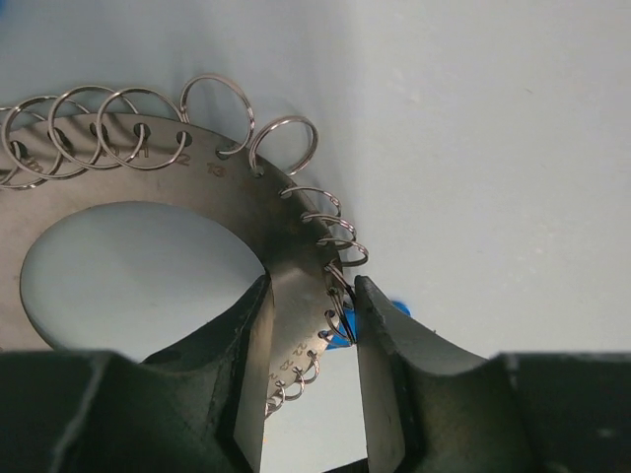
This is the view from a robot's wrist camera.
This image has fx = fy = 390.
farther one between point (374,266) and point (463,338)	Point (463,338)
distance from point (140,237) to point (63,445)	11.0 centimetres
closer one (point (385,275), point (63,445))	Point (63,445)
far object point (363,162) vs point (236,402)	Point (363,162)
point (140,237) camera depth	13.3 centimetres
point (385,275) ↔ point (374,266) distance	0.8 centimetres
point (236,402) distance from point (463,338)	15.4 centimetres
